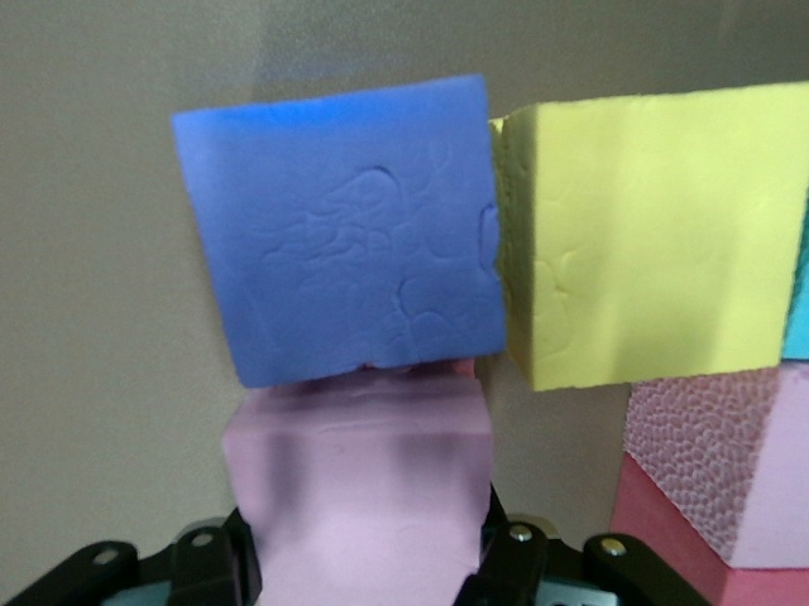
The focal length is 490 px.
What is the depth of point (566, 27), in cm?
14.4
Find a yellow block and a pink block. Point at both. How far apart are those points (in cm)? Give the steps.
Yellow block: at (652, 208), depth ≈ 9.9 cm
Pink block: at (360, 470), depth ≈ 11.0 cm
Offset across the image ≈ 8.3 cm
Depth offset = 11.0 − 9.9 = 1.1 cm
Total distance = √(offset across the image² + depth offset²) = √(8.3² + 1.1²) = 8.4 cm
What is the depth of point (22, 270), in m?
0.154
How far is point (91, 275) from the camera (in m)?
0.156
